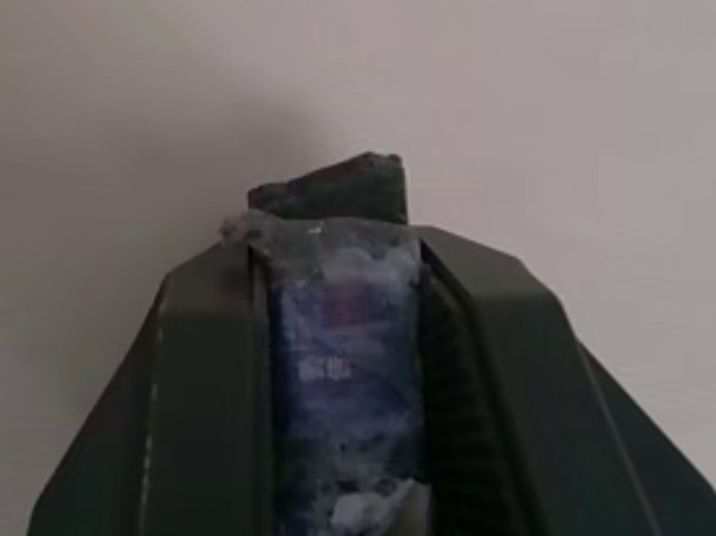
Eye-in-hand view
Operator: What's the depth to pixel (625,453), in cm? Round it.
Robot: Roughly 7 cm from the viewpoint.
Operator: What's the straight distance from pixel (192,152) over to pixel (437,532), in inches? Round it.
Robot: Somewhere around 2 in.
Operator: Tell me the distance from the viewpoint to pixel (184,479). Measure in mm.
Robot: The depth is 64 mm.
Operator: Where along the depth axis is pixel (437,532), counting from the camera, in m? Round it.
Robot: 0.08 m, roughly.
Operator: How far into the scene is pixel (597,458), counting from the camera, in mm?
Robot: About 68 mm from the camera.
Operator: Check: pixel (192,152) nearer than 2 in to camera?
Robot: No
